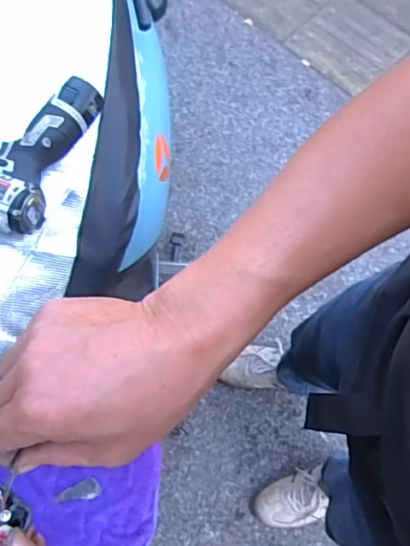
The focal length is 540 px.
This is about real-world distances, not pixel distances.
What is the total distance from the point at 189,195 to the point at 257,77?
0.453 m

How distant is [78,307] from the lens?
11.22 inches

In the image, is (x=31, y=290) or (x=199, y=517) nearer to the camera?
(x=31, y=290)

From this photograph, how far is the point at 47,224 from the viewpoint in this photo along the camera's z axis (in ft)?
2.068

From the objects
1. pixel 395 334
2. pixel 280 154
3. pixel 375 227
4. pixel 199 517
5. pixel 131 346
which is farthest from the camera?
pixel 280 154

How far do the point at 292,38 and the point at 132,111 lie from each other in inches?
46.89

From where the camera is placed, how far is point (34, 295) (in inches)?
24.29

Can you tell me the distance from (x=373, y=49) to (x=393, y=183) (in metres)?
1.596

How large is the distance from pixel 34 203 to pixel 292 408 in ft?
3.013

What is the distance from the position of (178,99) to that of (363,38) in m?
0.616

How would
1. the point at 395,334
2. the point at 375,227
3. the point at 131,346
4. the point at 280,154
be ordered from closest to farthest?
the point at 131,346 → the point at 375,227 → the point at 395,334 → the point at 280,154

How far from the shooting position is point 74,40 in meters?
0.798

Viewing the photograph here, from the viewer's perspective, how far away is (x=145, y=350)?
0.876 feet

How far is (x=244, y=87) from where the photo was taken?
1.627 metres

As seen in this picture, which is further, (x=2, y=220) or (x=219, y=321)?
(x=2, y=220)

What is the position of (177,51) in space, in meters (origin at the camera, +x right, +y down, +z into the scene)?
(-0.090, -0.695, 1.685)

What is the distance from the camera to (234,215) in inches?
58.42

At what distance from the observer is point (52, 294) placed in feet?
2.070

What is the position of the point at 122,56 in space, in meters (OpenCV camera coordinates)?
(-0.108, -0.281, 0.693)

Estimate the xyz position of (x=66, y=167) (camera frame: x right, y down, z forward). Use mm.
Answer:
(-170, -129, 646)

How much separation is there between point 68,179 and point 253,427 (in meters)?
0.844

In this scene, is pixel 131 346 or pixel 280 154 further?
pixel 280 154

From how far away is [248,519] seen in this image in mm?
1214
